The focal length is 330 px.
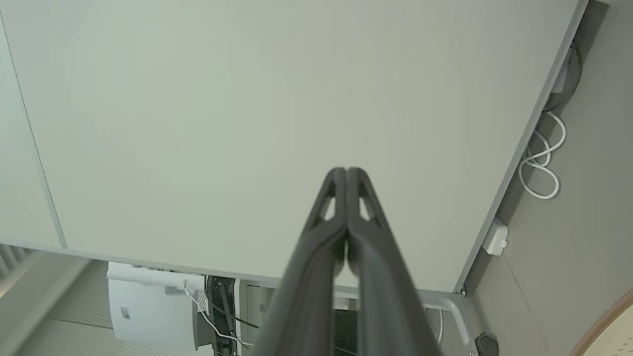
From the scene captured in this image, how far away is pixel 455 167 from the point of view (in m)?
0.786

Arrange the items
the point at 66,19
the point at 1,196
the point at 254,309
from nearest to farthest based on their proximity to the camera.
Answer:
the point at 66,19 < the point at 1,196 < the point at 254,309

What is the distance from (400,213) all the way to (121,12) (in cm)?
77.1

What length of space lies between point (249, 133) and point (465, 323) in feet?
2.642

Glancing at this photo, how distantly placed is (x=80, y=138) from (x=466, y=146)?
92.4cm

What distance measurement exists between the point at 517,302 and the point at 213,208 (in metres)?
0.827

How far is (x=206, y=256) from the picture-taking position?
3.315 feet

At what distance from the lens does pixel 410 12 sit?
24.18 inches

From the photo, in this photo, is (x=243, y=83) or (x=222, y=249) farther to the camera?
(x=222, y=249)

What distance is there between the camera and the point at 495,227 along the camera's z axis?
2.927ft

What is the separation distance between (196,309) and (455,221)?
1.185 meters

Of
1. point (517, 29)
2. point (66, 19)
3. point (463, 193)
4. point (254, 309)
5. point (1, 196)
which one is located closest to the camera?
point (517, 29)

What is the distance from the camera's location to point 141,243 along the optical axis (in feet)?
3.288

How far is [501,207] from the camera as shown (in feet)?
3.041

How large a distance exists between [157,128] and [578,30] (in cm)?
99.3

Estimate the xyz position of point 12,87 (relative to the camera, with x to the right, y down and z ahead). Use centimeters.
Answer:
(-68.9, -20.5, 77.6)

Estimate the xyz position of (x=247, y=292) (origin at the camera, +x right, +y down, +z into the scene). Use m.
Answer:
(-0.260, 0.430, 1.298)

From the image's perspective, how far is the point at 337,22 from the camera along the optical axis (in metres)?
0.637

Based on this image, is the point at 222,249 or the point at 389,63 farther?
the point at 222,249

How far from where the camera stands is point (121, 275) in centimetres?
144.6

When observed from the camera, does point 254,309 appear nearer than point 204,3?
No

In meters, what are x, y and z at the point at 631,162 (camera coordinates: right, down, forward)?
(0.551, -0.025, 0.513)

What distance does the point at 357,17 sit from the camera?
62.9cm
